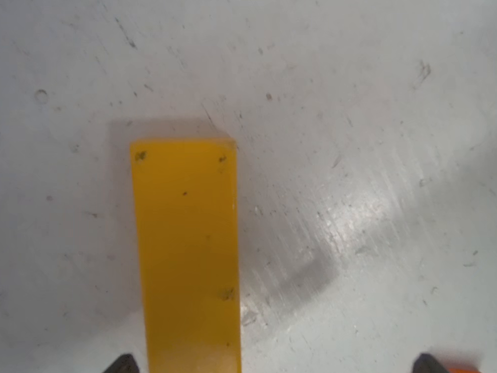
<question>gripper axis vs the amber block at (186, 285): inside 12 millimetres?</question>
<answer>Nope</answer>
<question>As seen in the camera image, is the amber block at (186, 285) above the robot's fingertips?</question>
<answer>Yep</answer>
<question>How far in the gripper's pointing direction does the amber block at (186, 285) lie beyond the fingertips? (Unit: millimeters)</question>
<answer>14 millimetres</answer>
